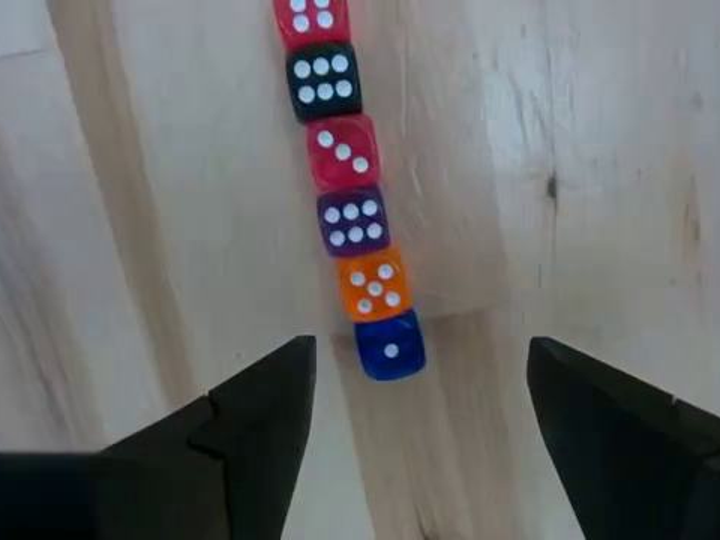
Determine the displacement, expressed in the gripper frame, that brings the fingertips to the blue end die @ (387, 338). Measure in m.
left: 0.009 / up: 0.006 / back: 0.003
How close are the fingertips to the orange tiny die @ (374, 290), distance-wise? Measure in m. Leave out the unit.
0.021
